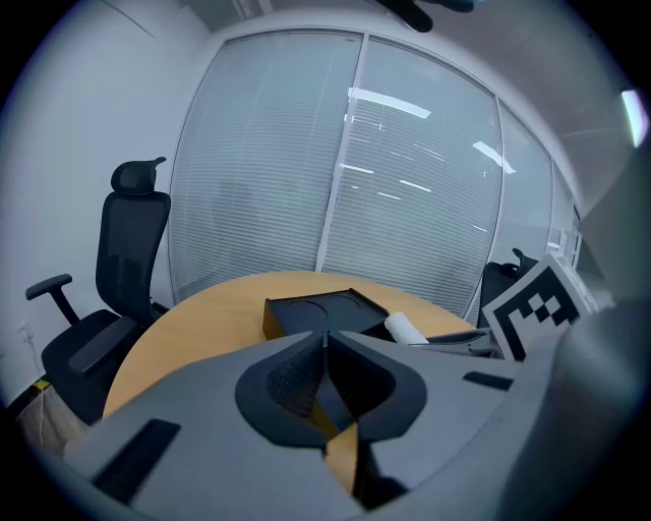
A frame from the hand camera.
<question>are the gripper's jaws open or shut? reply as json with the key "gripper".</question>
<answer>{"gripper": "open"}</answer>
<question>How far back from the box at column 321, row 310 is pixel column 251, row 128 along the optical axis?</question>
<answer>31.6 centimeters.</answer>
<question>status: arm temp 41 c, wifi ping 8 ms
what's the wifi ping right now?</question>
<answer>8 ms</answer>
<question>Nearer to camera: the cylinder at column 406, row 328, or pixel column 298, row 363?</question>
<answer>Pixel column 298, row 363.</answer>
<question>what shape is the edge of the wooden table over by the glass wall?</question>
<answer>the table's edge is rounded there.</answer>
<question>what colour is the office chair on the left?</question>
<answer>the office chair on the left is black.</answer>
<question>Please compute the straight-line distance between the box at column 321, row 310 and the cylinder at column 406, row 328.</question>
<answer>16.3 centimeters.</answer>
